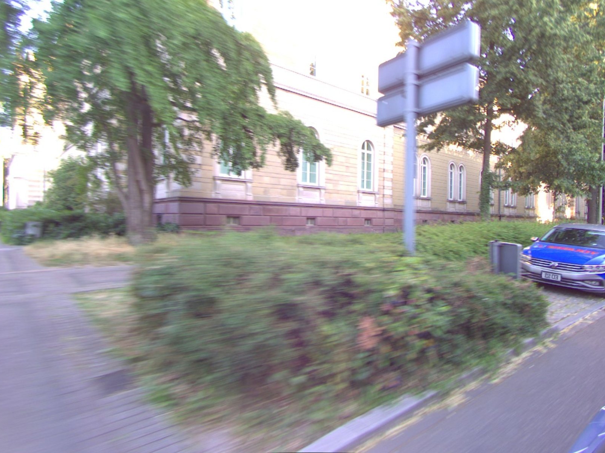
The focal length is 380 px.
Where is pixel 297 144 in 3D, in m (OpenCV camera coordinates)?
(-0.15, -2.44, 11.46)

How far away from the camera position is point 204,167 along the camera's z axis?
17.6 m

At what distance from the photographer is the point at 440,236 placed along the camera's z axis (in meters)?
9.82

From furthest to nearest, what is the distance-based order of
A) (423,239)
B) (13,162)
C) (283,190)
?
(13,162) → (283,190) → (423,239)

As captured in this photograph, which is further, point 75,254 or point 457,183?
point 457,183

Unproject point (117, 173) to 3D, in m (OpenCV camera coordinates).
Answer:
(-5.47, -1.51, 11.26)

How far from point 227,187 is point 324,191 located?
21.4 ft

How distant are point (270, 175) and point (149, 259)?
1615 cm

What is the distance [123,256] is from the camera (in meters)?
9.79

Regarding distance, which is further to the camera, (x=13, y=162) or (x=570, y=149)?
(x=13, y=162)

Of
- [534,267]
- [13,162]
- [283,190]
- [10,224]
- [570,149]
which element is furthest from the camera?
[13,162]

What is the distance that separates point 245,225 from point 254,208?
96cm

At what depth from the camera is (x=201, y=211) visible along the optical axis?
1736 centimetres

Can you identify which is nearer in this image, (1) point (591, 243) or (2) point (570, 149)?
(1) point (591, 243)

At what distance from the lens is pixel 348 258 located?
4.26 meters

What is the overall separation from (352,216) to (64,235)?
15.7m

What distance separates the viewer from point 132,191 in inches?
441

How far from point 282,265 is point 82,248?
8659mm

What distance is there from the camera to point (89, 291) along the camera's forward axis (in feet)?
20.1

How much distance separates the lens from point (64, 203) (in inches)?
1011

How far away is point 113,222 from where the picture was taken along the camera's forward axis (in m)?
14.8

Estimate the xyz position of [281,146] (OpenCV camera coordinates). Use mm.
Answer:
(-743, -2774, 13476)

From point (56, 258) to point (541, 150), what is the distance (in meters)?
19.0
